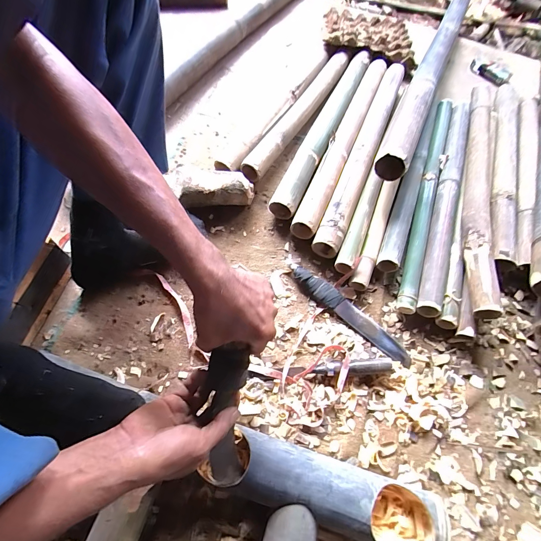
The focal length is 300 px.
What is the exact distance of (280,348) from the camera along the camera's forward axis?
1.717 ft

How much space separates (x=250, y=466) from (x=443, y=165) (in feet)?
2.368

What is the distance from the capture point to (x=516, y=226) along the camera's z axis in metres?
0.602

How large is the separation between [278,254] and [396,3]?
1620 mm

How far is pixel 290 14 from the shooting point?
1029mm

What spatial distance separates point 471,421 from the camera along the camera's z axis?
0.481 meters

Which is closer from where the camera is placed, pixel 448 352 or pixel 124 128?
pixel 124 128

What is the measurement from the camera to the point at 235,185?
0.599 meters

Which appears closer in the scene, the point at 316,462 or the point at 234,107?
the point at 316,462

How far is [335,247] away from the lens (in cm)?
57.0

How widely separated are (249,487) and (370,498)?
15.3 centimetres

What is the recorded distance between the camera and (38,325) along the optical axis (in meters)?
0.512

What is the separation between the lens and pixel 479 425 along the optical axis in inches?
18.88

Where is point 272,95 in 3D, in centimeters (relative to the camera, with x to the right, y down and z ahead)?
(0.6, -46.7, 79.4)

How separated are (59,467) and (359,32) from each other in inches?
45.48

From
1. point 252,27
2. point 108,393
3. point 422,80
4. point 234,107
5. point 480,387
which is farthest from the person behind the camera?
point 252,27

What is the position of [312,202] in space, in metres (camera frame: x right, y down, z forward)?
(0.084, -0.137, 0.600)

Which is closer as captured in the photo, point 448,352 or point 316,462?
point 316,462

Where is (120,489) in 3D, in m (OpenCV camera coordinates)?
(-0.138, 0.200, 0.272)

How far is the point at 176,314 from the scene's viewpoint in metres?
0.541

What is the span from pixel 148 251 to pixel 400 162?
1.623 feet

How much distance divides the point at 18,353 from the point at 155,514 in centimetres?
28.7

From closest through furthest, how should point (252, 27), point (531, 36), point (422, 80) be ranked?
point (422, 80)
point (252, 27)
point (531, 36)
